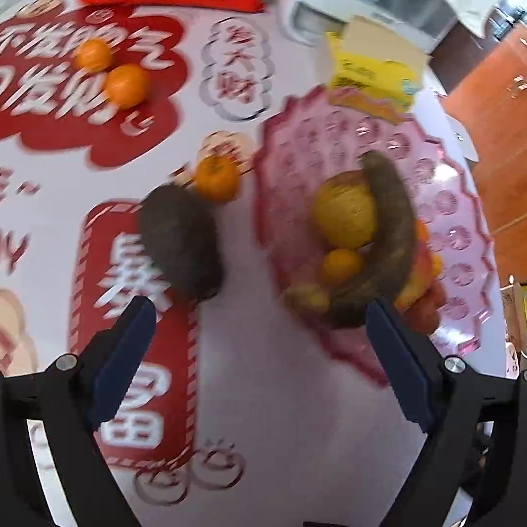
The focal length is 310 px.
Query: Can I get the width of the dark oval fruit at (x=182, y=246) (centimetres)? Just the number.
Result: 5.1
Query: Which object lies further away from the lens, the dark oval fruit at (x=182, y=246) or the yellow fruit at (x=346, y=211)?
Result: yellow fruit
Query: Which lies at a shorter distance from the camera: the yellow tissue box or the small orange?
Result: small orange
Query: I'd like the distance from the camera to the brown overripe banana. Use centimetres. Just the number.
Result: 19.6
